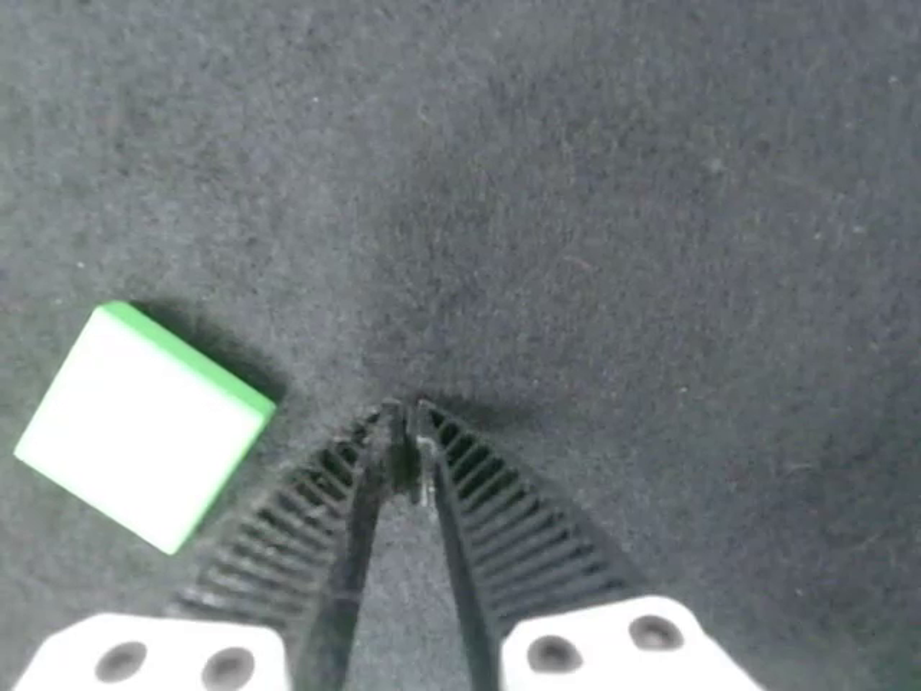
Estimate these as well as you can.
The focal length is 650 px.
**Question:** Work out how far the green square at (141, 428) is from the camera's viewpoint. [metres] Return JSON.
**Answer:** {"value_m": 0.119}

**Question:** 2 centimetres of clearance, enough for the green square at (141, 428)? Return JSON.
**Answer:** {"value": false}

